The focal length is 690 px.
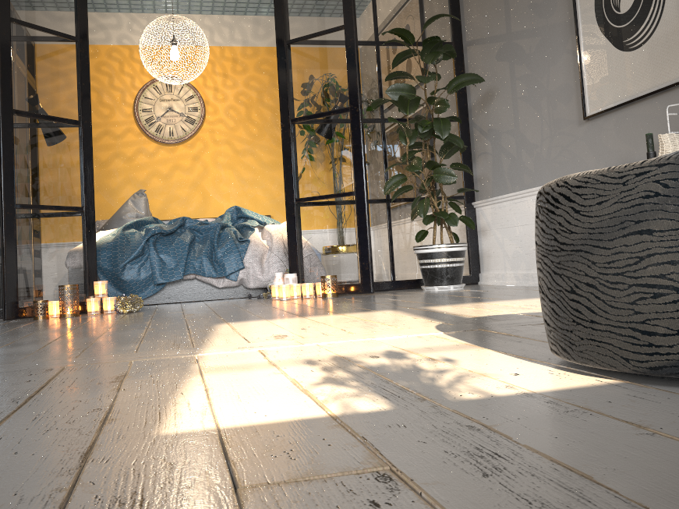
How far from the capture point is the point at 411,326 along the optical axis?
7.20 feet

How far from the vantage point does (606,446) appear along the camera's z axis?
75 centimetres

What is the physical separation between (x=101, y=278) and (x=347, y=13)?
2.49 m

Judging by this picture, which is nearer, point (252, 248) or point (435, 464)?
point (435, 464)

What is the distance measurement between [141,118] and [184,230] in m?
2.35

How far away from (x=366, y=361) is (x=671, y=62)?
231 cm

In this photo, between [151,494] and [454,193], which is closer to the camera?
[151,494]

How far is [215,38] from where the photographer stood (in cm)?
729

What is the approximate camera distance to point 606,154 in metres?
3.52

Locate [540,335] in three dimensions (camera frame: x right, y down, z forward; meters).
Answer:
(0.50, 0.20, 1.74)

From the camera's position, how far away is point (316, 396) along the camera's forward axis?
3.70 feet

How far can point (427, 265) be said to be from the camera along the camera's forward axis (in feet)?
14.7

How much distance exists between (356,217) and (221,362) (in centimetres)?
289

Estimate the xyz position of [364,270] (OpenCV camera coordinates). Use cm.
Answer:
(16, 10, 442)

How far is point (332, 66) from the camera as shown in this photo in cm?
453

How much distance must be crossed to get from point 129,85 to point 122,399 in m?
6.45

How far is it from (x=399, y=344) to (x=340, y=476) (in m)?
1.05

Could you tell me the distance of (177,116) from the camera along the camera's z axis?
7.13m

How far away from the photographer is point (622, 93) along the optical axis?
3.32 metres

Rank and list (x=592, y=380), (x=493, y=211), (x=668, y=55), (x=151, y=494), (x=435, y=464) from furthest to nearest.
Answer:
(x=493, y=211), (x=668, y=55), (x=592, y=380), (x=435, y=464), (x=151, y=494)

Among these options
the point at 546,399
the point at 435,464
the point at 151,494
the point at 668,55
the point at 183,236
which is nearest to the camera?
the point at 151,494

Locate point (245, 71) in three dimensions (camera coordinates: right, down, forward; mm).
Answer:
(-1023, -1984, 7357)

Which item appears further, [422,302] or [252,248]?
[252,248]
